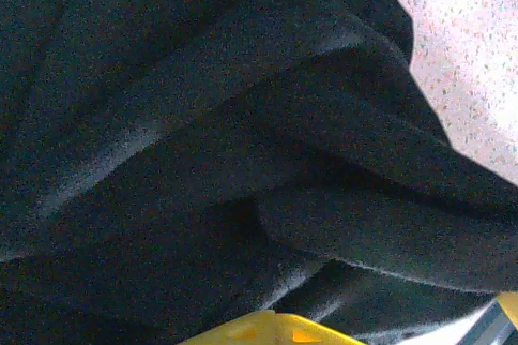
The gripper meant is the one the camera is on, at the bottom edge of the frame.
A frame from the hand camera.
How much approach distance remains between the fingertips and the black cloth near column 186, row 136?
Around 0.021 m to go.

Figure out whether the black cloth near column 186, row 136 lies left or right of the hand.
Left for the black cloth near column 186, row 136.

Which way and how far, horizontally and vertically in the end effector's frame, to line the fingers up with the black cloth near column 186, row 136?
You'd move 0.020 m left and 0.040 m up.

